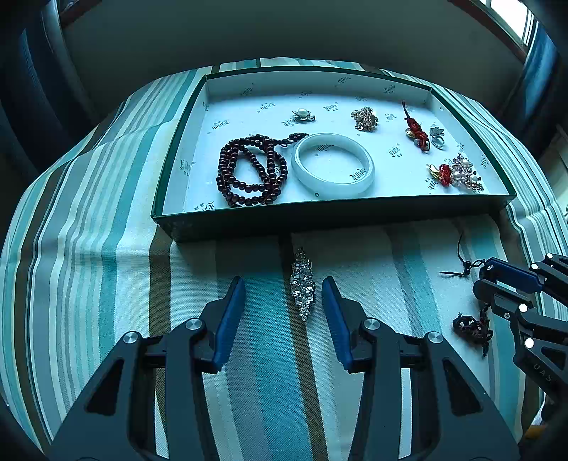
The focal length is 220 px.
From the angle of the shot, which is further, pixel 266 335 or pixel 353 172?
pixel 353 172

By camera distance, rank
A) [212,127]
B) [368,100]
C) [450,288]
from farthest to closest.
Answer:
1. [368,100]
2. [212,127]
3. [450,288]

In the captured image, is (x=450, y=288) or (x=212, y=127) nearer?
(x=450, y=288)

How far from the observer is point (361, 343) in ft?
0.232

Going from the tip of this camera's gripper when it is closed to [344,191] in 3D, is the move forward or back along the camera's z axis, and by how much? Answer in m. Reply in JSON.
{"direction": "forward", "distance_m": 0.023}

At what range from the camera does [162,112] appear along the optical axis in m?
0.256

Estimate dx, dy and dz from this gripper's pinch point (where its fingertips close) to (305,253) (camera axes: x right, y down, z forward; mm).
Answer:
(14, -20, 8)

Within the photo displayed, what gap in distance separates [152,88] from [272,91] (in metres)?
0.289

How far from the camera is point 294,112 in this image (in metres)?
0.205

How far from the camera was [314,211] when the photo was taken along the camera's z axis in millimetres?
121

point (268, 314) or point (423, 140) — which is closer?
point (268, 314)

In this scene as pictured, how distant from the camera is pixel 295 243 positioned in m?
0.141

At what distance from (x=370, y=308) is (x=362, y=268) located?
0.026 meters

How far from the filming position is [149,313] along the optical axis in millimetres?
116

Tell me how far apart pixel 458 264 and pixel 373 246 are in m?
0.082

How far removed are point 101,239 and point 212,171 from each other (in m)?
0.116

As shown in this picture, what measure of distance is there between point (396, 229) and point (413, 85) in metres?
0.252

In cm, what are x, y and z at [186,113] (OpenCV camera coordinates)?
(-9.0, -10.7, 16.5)

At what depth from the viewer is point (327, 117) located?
0.693 feet

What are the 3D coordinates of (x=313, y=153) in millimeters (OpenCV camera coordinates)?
(26, -67, 181)

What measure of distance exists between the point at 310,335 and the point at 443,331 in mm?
98

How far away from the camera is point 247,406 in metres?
0.092

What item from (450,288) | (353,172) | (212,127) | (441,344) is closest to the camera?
(441,344)

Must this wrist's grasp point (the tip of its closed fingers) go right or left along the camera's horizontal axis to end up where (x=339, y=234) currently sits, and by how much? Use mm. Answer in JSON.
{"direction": "right", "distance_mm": 37}

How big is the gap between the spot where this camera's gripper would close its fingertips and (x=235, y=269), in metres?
0.032

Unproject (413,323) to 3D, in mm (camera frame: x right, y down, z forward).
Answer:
(84, 62, 115)

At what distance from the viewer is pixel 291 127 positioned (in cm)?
20.0
